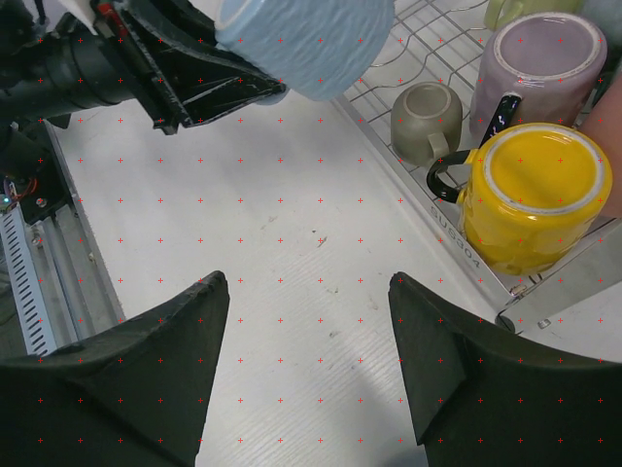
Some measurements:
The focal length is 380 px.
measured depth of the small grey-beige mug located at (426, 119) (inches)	12.5
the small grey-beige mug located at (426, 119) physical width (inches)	2.4
